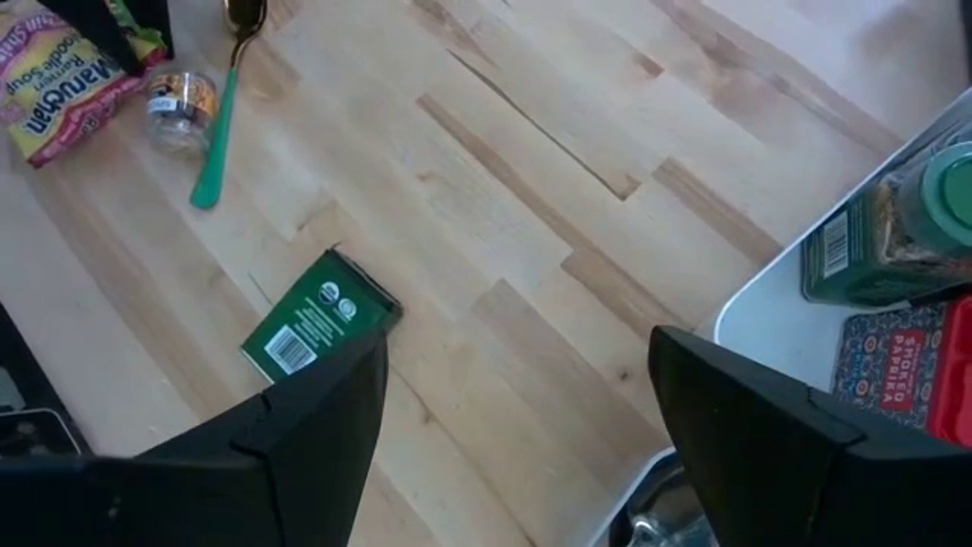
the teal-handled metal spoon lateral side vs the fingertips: left
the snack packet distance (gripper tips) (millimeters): 413
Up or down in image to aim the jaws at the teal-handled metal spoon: up
